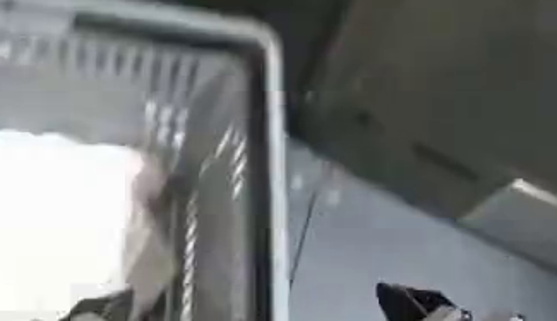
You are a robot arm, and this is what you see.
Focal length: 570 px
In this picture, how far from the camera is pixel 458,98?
Roughly 0.531 m.
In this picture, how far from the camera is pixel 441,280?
Roughly 0.684 m.
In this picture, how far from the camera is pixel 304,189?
Roughly 0.678 m.
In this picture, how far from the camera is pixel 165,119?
Roughly 0.507 m.
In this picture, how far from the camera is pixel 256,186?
Roughly 0.439 m.
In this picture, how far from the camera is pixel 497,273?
Roughly 0.706 m.
